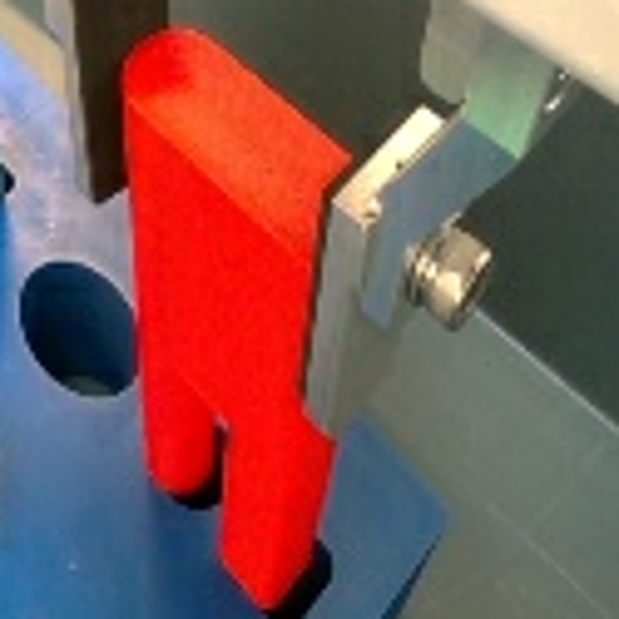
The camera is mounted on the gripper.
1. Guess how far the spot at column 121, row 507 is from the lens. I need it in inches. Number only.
8.2
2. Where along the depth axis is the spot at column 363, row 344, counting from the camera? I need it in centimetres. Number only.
12.4
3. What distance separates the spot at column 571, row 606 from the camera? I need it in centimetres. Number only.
27.2
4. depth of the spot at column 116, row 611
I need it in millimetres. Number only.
194
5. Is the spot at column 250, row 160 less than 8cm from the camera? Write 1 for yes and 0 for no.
0
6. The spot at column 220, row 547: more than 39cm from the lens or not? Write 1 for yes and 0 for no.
0
